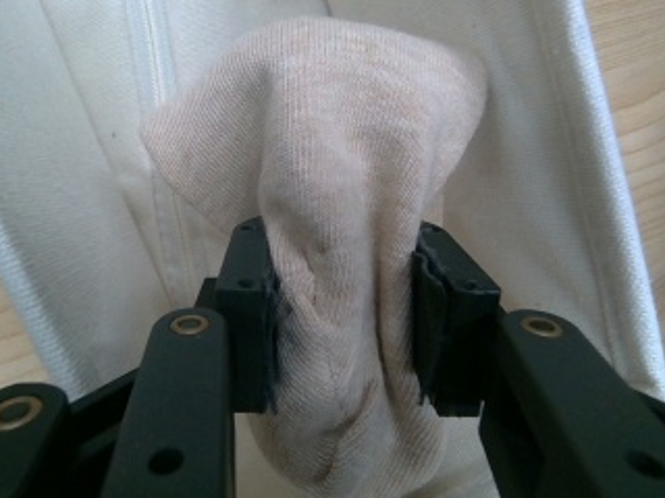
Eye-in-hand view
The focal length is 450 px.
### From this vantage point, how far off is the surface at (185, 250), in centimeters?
15.8

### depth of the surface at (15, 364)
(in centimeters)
14.8

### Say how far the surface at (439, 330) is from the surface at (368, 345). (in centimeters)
1.8

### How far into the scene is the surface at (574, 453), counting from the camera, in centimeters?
5.3

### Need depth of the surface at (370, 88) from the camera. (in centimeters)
9.6

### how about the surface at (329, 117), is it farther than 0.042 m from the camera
yes

